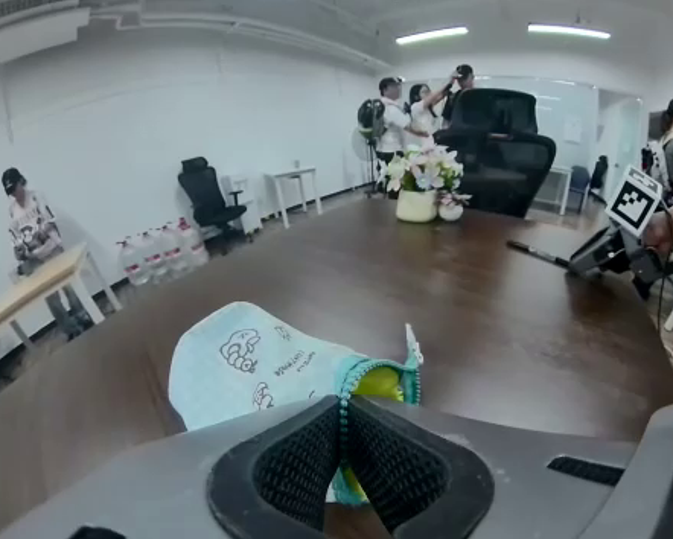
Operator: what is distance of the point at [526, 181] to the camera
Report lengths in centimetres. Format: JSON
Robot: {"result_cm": 73.9}
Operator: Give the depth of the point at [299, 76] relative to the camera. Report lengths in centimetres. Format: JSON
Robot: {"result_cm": 334.1}
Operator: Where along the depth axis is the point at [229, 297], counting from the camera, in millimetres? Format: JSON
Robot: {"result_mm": 349}
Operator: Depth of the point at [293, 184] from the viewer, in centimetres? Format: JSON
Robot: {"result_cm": 386.0}
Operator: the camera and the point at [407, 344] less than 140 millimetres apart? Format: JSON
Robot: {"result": false}
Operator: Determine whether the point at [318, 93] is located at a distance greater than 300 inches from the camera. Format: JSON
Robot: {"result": false}
